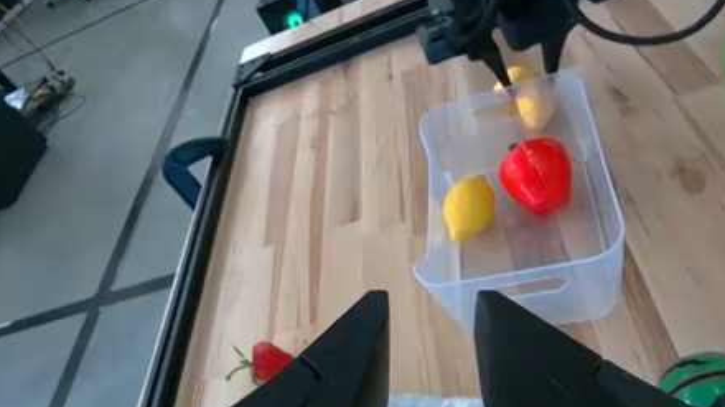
Question: What lateral correction lines the TCP up with the lemon? Round it. Answer in a sentence.
Answer: The off-center distance of the lemon from the gripper centerline is 6 centimetres right.

Question: On which side, left or right, of the fingers is the glossy red fruit? Answer in a sentence.
Answer: The glossy red fruit is positioned to the gripper's right.

Question: What is the forward (approach-axis) distance from the jaw tips to the glossy red fruit? Round it. Answer in a sentence.
Answer: In the gripper's forward direction, the gap from the tips to the glossy red fruit measures 33 centimetres.

Question: Tell me the along-axis distance from the gripper's tips to the lemon. Round it. Answer in a sentence.
Answer: The lemon lies ahead of the gripper tips, along the gripper axis, by 35 centimetres.

